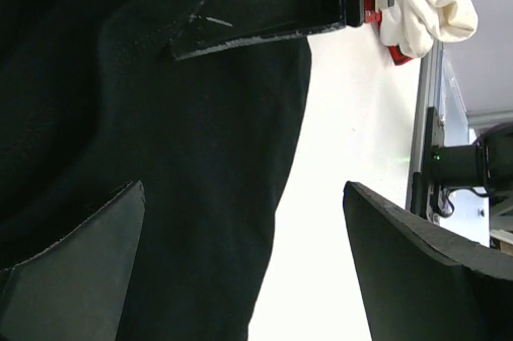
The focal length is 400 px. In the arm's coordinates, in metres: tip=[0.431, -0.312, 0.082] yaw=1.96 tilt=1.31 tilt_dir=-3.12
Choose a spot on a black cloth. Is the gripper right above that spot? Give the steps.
Black cloth: at (63, 100)
Where the gripper would land: (152, 198)
Offset right in the picture ≈ -0.047 m
Offset up in the picture ≈ 0.030 m
Picture right, in the arm's axes = (cos(yaw), sin(yaw)) = (cos(1.96), sin(1.96)) = (-0.379, 0.925)
Picture up, in the arm's axes = (-sin(yaw), cos(yaw)) = (-0.925, -0.379)
Move = offset right · picture right + offset up · picture up = -0.047 · (-0.379, 0.925) + 0.030 · (-0.925, -0.379) = (-0.010, -0.055) m
Goal = tip + move = (0.431, -0.312) + (-0.010, -0.055) = (0.421, -0.367) m
Length of the move = √((-0.010)² + (-0.055)²) = 0.056 m
Lined up (within 0.02 m)? 0.056 ≥ 0.02, so no
